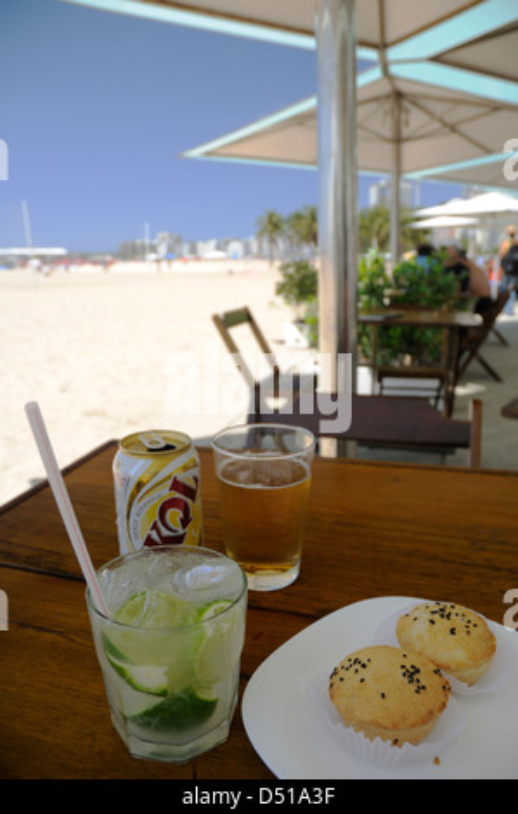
Looking at this photo, is the glass of beer or the paper cup liner at pixel (378, 745) farther from where the picture was taken?
Answer: the glass of beer
Width across the glass of beer, please.
Answer: 6.6 centimetres
How long is the glass of beer at its longest point?
Answer: 12.6 centimetres
Tell me the width of the yellow can at pixel (156, 490) in the real world.
Answer: 6.1 centimetres
The paper cup liner at pixel (378, 745), length end to end?
Answer: 7.7 centimetres
Looking at this photo, is the drinking straw at pixel (64, 503) or the yellow can at pixel (156, 490) farther from where the picture was taken?
Answer: the yellow can
